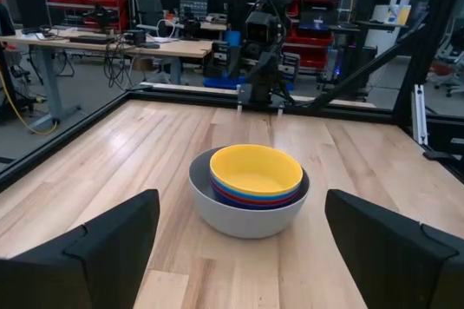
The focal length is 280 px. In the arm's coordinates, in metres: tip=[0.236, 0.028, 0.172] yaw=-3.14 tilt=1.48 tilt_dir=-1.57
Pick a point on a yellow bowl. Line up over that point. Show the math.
Yellow bowl: at (256, 169)
Spot straight below the gripper: below the image
Gap right in the image ≈ 0.050 m
Gap up in the image ≈ 0.273 m
Image right, in the arm's axes = (cos(yaw), sin(yaw)) = (cos(-3.14), sin(-3.14)) = (-1.000, -0.002)
Image up, in the arm's axes = (-sin(yaw), cos(yaw)) = (0.002, -1.000)
Move = gap right × image right + gap up × image up = 0.050 × (-1.000, -0.002) + 0.273 × (0.002, -1.000) = (-0.049, -0.273) m
New position = tip + move = (0.236, 0.028) + (-0.049, -0.273) = (0.187, -0.245) m
Length of the move = √((-0.049)² + (-0.273)²) = 0.277 m
Already lined up (within 0.02 m)? 0.277 ≥ 0.02, so no
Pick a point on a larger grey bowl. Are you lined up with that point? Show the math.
Larger grey bowl: at (243, 223)
Spot straight below the gripper: below the image
Gap right in the image ≈ 0.025 m
Gap up in the image ≈ 0.169 m
Image right, in the arm's axes = (cos(yaw), sin(yaw)) = (cos(-3.14), sin(-3.14)) = (-1.000, -0.002)
Image up, in the arm's axes = (-sin(yaw), cos(yaw)) = (0.002, -1.000)
Move = gap right × image right + gap up × image up = 0.025 × (-1.000, -0.002) + 0.169 × (0.002, -1.000) = (-0.025, -0.169) m
New position = tip + move = (0.236, 0.028) + (-0.025, -0.169) = (0.211, -0.141) m
Length of the move = √((-0.025)² + (-0.169)²) = 0.171 m
Lined up (within 0.02 m)? 0.171 ≥ 0.02, so no
